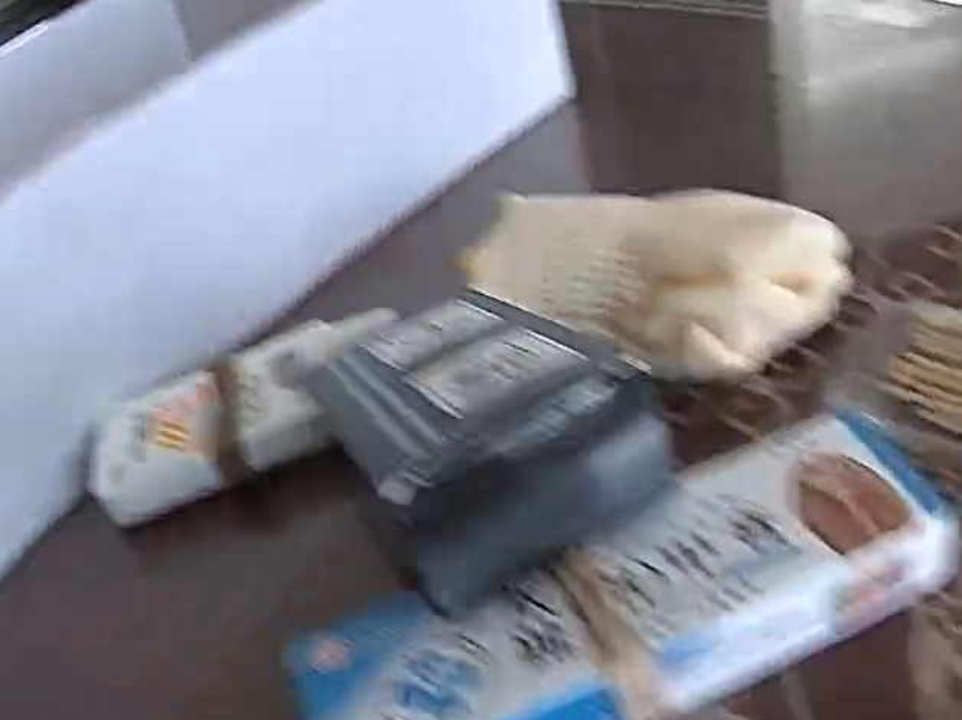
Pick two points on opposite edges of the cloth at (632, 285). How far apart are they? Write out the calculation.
Physical span ~ 11.0 cm
Edges: (474, 285), (848, 285)
Span in the image = 848 - 474 = 374 px
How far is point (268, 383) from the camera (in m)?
0.278
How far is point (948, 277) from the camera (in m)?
0.289
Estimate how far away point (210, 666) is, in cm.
22.7
